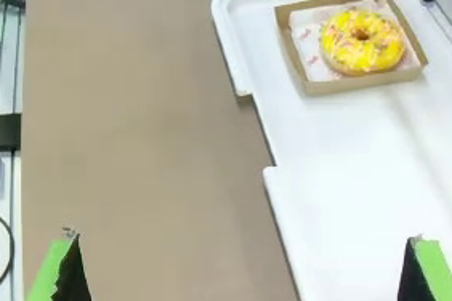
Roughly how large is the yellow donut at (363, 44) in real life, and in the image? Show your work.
Actual span ≈ 9.1 cm
Edge pixels: (321, 42), (403, 42)
Span in the image = 403 - 321 = 82 px
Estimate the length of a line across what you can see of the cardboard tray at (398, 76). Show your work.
Actual span ≈ 14.9 cm
Edge pixels: (286, 52), (412, 31)
Span in the image = √((412 - 286)² + (52 - 31)²) = 128 px
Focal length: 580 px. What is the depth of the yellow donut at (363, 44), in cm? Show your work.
Depth = focal length · actual span / span in the image = 580 · 9.1 / 82 = 64.4 cm
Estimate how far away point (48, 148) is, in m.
0.603
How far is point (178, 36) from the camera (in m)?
0.701
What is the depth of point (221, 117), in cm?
61.0
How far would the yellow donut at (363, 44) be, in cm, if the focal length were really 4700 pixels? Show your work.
Depth = focal length · actual span / span in the image = 4700 · 9.1 / 82 = 521.6 cm
